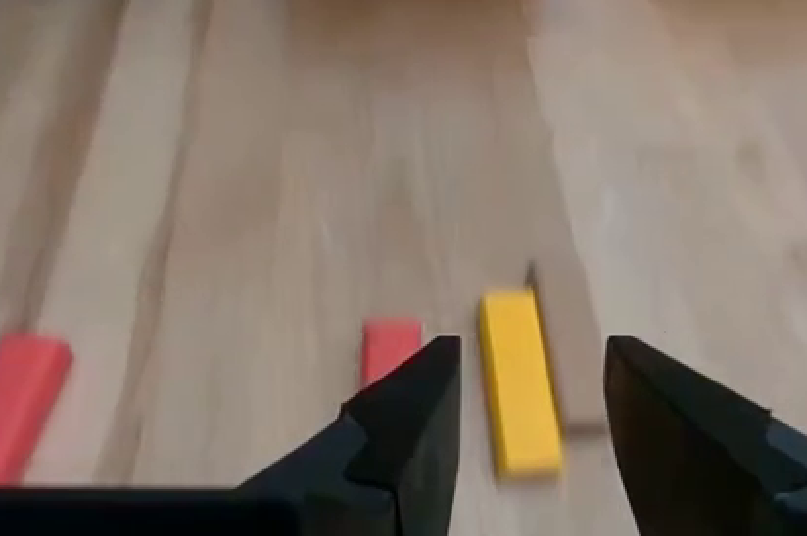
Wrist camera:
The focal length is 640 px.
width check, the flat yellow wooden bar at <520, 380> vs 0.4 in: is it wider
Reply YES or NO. YES
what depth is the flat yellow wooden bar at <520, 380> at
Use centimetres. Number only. 25.0
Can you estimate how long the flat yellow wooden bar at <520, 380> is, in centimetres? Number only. 7.5
